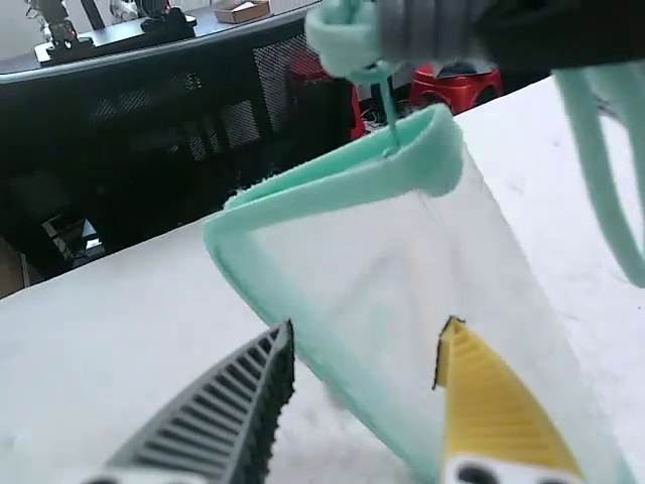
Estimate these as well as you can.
[request] Of pixel 168,219 and pixel 8,435, which is a longer way from the camera?
[a] pixel 168,219
[b] pixel 8,435
[reply] a
[request] Range to pixel 535,455?
[a] 4.8 in
[b] 3.0 in
[reply] b
[request] What's the camera's distance to pixel 49,27?
[a] 91.6 in
[b] 42.9 in
[reply] b
[request] How far is pixel 239,158 from me, looking through this camera?
[a] 13.5 in
[b] 6.5 in
[c] 28.2 in
[reply] c
